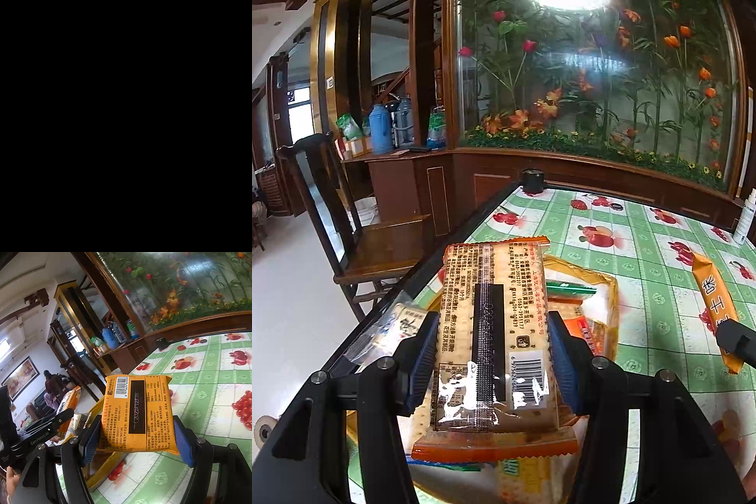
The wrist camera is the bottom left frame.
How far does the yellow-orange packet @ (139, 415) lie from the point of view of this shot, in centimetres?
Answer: Maybe 10.4 cm.
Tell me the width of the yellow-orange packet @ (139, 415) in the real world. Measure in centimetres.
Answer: Somewhere near 6.5 cm.
